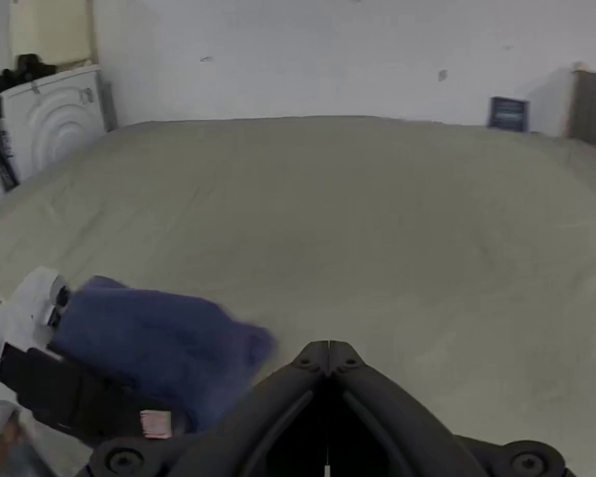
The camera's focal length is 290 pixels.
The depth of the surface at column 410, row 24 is 33.0in.
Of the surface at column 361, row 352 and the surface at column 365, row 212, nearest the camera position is the surface at column 361, row 352.
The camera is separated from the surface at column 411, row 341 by 9.7in.
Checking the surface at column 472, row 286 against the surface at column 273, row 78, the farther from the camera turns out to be the surface at column 273, row 78.
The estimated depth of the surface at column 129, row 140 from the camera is 37.5in.
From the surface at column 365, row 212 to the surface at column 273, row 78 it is 35.9in.
